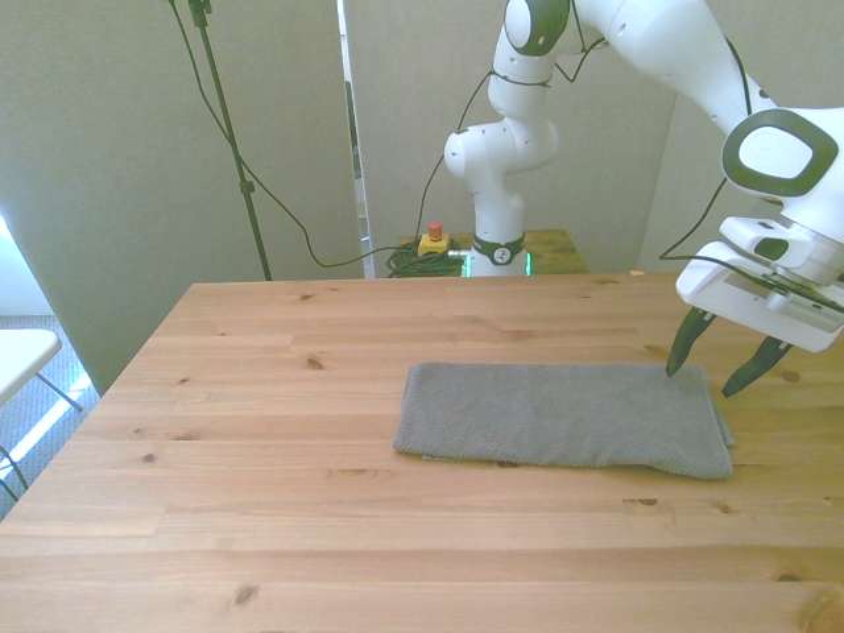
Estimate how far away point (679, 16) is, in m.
0.62
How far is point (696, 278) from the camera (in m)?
0.58
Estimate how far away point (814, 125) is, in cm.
53.0
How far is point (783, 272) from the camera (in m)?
0.57
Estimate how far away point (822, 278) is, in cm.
54.8
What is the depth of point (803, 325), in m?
0.60
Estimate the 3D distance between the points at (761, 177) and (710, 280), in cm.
12.0
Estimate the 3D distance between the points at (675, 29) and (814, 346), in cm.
41.7
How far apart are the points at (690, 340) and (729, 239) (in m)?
0.13
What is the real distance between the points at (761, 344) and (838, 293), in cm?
9.8
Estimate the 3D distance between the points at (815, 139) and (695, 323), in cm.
22.4
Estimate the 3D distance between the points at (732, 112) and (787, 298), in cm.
26.5
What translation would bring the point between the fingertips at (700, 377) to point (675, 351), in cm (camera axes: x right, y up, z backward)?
-3.9, 3.5, 1.4
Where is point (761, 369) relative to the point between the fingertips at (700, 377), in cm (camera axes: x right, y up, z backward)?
6.3, 1.3, 2.4
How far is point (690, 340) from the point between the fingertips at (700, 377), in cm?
7.0
